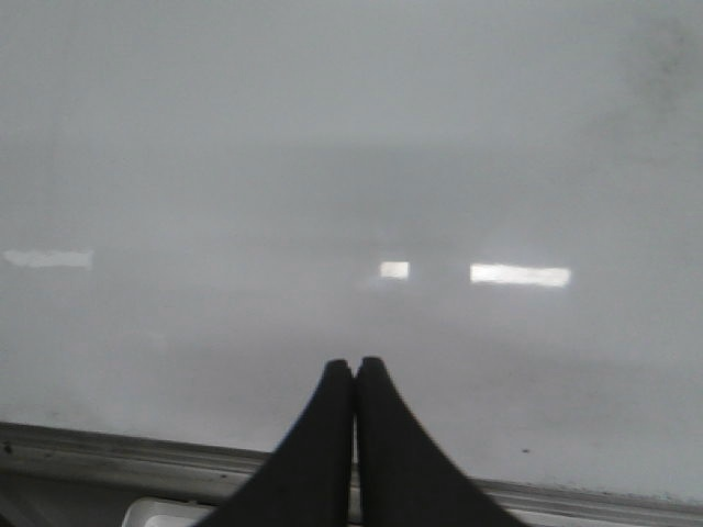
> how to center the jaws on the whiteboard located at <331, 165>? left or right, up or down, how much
left 0.3 in; up 1.1 in
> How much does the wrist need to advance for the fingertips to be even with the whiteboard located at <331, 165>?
roughly 4.6 in
